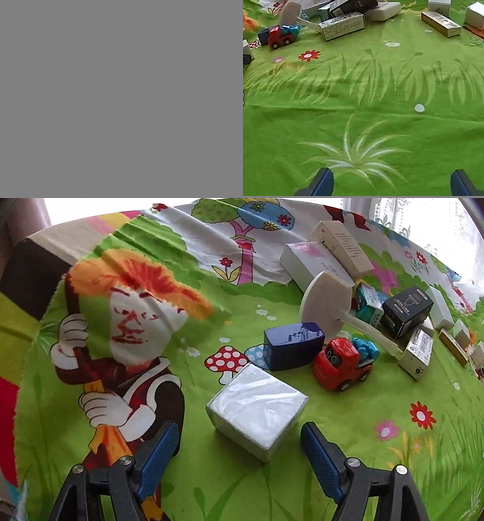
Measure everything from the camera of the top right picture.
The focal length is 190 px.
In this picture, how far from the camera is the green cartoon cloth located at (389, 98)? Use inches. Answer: Approximately 8.0 in.
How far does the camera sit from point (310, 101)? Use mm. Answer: 218 mm or so.
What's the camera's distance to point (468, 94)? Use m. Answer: That's 0.192 m.
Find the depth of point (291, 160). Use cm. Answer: It's 17.1 cm away.
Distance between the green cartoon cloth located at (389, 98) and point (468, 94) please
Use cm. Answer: Estimated: 8.8 cm.
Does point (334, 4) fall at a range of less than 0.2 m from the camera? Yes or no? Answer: No
